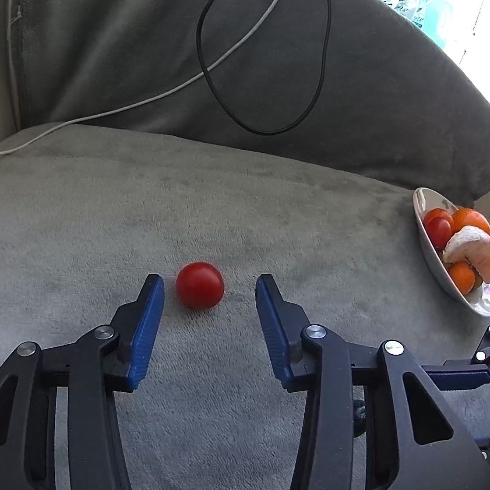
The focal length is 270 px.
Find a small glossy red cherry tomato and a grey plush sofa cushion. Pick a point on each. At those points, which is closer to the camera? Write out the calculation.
Small glossy red cherry tomato: pixel (200, 285), depth ≈ 13.1 cm
Grey plush sofa cushion: pixel (111, 201), depth ≈ 17.2 cm
Depths: 13.1 < 17.2
Answer: small glossy red cherry tomato
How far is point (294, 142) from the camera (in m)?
0.274
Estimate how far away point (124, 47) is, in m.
0.184
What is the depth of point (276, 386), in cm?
11.7
